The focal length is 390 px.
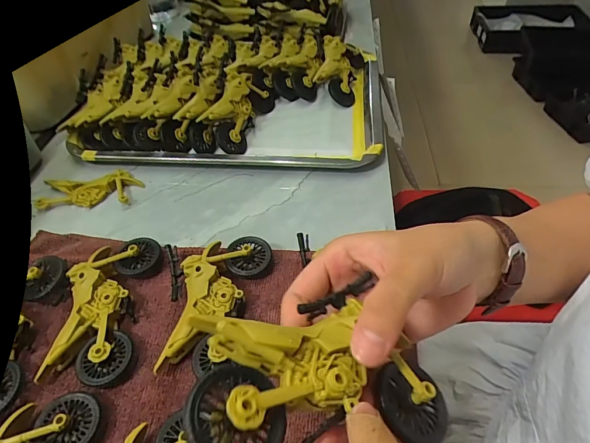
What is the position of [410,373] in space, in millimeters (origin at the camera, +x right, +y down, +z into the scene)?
(52, 68, 174)

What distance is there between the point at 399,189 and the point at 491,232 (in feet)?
2.076

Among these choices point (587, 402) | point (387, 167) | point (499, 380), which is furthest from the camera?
point (387, 167)

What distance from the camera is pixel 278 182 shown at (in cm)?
39.5

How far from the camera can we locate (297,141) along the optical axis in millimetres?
438

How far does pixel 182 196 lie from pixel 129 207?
0.168 ft

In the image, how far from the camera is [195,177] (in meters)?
0.406

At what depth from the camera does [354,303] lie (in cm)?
19.2

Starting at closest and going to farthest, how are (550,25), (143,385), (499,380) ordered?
(143,385) → (499,380) → (550,25)

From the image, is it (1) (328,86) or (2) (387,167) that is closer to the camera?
(2) (387,167)

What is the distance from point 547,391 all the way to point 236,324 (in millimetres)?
213

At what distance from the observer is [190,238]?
1.145ft

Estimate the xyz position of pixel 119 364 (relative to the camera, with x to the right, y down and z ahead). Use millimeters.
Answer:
(-116, 95, 256)

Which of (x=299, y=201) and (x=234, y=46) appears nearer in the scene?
(x=299, y=201)

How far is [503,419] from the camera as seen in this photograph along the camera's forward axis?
0.936 ft

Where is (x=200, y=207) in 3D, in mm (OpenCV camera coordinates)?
(-91, -13, 373)

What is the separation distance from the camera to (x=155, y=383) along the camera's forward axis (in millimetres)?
254

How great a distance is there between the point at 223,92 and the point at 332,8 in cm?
27.1

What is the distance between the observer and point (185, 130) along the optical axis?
41.4cm

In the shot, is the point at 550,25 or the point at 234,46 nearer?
the point at 234,46

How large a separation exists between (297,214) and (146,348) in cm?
17.2

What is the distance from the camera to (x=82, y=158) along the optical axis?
1.342 ft

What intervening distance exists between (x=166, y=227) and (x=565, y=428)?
32.8cm
